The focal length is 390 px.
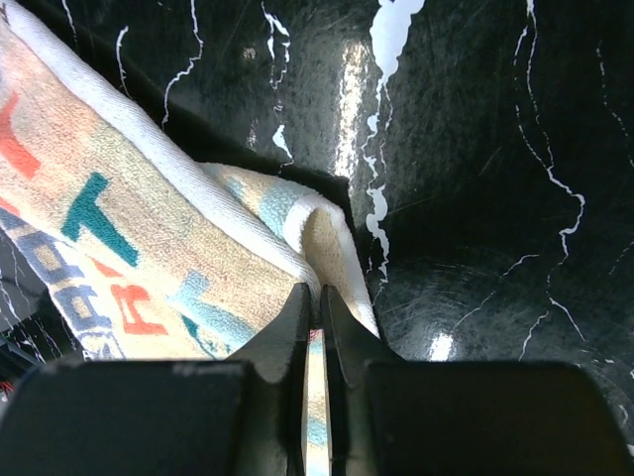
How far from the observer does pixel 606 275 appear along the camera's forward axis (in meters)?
0.107

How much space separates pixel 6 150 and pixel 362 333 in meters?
0.170

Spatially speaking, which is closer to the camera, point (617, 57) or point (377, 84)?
point (617, 57)

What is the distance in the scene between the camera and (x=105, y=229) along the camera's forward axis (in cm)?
16.0

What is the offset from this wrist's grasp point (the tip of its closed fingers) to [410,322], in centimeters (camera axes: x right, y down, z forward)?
(3.6, 1.1, -0.2)

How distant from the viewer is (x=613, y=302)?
109 millimetres

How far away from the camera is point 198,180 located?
145mm

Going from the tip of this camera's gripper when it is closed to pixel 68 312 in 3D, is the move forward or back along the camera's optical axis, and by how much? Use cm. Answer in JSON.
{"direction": "forward", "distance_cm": 13.2}

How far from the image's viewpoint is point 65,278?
264 mm

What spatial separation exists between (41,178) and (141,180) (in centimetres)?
4.9

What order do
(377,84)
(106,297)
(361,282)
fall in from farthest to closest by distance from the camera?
(106,297) → (361,282) → (377,84)

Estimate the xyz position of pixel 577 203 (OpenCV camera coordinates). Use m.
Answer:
(0.068, -0.010, 0.102)

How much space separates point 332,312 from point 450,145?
0.192 ft

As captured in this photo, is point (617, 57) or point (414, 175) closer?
point (617, 57)

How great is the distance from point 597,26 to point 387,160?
5.8 cm

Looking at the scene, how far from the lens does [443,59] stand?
101 millimetres

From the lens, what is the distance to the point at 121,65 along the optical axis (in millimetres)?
155

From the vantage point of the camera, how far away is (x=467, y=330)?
13.7 centimetres

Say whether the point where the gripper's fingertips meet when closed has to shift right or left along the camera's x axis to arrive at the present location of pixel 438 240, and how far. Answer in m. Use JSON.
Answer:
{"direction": "right", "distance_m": 0.040}

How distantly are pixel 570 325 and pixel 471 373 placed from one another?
0.350 feet

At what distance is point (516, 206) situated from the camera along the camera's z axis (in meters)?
0.109

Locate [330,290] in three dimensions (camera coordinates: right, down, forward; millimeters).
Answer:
(3, 17, 135)

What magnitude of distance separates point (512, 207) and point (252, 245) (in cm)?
8.8

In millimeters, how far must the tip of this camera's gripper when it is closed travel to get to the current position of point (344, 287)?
13

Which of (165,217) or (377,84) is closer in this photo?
(377,84)

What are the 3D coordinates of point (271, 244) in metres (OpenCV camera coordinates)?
(-0.018, 0.001, 0.140)

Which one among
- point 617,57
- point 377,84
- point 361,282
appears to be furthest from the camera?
point 361,282
